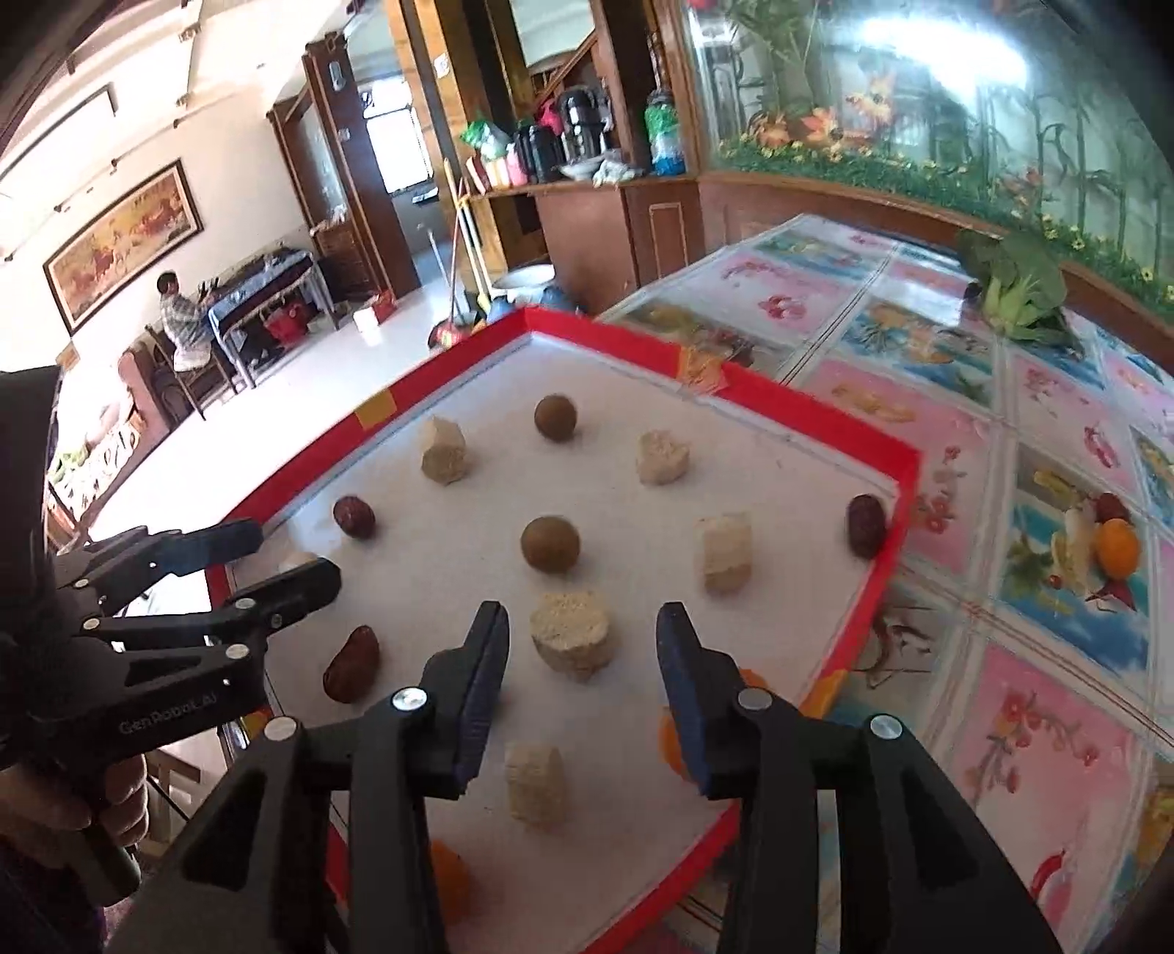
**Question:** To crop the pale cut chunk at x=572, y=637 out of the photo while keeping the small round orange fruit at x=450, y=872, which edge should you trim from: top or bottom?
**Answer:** Top.

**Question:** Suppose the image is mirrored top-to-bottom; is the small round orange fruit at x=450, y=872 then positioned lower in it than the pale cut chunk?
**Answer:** No.

